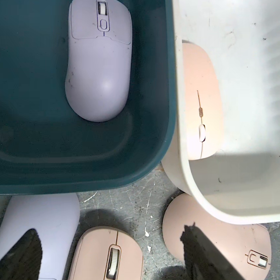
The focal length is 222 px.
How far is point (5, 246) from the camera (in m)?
0.156
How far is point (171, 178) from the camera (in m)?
0.198
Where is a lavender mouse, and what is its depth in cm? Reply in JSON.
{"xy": [98, 56], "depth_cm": 18.1}
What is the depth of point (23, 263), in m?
0.082
